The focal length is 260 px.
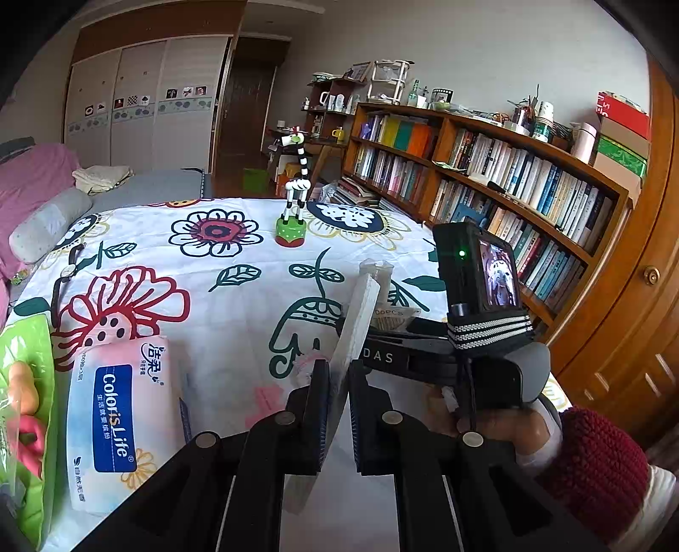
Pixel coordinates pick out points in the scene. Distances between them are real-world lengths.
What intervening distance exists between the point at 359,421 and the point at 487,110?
1.371 m

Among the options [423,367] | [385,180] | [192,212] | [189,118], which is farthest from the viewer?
[189,118]

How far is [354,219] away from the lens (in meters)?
0.498

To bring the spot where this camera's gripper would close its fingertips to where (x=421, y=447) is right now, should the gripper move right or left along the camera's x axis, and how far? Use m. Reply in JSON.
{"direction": "right", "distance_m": 0.023}

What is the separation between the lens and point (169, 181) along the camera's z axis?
1.512m

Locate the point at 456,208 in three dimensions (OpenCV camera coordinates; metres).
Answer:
(0.518, -0.409, 1.049)

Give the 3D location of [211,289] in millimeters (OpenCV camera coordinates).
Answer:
(-144, -11, 268)

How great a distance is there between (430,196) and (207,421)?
1.234 meters

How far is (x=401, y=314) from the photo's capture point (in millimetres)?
284

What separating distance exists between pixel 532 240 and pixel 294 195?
885 mm

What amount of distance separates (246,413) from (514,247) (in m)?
1.030

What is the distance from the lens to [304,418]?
0.083 meters

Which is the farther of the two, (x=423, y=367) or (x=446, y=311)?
(x=446, y=311)

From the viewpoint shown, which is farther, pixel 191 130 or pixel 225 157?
pixel 225 157

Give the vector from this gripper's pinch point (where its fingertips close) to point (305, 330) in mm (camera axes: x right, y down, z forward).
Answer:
(-36, -4, 130)

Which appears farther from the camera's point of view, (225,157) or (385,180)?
(225,157)

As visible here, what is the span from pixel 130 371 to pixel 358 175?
1.732m

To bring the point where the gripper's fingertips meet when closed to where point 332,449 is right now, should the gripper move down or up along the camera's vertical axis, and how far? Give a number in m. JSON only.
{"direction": "down", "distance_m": 0.078}

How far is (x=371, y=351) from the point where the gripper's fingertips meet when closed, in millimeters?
46

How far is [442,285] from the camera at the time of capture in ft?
1.291

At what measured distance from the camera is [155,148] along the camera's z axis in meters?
2.256

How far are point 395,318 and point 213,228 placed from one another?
30.7 centimetres

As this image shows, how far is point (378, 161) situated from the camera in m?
1.465

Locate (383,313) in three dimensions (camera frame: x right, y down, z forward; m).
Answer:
(0.045, 0.015, 0.274)

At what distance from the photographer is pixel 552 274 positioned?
28.03 inches

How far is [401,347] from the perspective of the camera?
155 mm

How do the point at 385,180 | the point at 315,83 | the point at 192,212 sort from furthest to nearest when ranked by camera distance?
the point at 315,83, the point at 385,180, the point at 192,212
